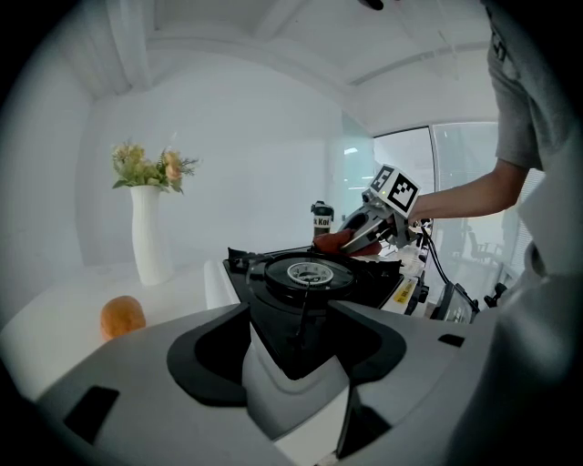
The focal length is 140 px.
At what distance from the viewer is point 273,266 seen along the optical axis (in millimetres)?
210

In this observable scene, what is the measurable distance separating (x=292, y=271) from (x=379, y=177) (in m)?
0.246

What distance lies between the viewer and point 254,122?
86.8 cm

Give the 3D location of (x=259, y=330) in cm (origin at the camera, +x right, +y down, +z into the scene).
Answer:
(-2.4, 7.3, 9.3)

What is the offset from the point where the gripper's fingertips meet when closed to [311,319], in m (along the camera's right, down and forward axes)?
(0.009, 0.015, -0.007)

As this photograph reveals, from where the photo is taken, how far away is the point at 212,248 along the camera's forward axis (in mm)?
901

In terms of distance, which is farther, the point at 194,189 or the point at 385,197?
the point at 194,189

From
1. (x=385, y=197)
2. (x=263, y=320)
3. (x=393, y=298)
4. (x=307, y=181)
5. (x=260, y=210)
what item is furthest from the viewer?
(x=307, y=181)

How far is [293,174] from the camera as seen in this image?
1.135 metres

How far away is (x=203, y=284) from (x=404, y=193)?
1.487ft

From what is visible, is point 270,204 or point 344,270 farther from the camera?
point 270,204

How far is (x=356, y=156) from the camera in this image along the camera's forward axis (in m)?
1.528

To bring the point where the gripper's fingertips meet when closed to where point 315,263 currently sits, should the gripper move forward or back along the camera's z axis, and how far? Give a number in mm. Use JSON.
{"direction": "forward", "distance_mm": 120}

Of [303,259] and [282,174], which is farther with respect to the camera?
[282,174]

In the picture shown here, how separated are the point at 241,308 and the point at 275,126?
130.0cm

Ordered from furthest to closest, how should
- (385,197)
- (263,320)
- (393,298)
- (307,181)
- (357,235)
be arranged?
(307,181), (357,235), (385,197), (393,298), (263,320)

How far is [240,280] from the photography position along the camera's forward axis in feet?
0.568

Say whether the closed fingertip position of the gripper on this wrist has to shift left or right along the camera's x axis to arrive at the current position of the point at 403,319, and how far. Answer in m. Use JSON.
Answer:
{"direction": "right", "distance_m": 0.051}

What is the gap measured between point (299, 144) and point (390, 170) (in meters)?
1.146

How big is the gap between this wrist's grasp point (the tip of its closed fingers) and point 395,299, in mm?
129

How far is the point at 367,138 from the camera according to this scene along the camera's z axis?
1595mm

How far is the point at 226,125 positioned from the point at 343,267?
1159 millimetres

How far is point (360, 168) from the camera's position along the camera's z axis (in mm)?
1606

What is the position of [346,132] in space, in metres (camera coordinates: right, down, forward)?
(0.673, -1.259, 1.366)

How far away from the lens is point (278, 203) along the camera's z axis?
111.4cm

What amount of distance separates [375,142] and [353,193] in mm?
1079

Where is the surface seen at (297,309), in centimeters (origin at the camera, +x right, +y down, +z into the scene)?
(0.6, 6.5, 11.2)
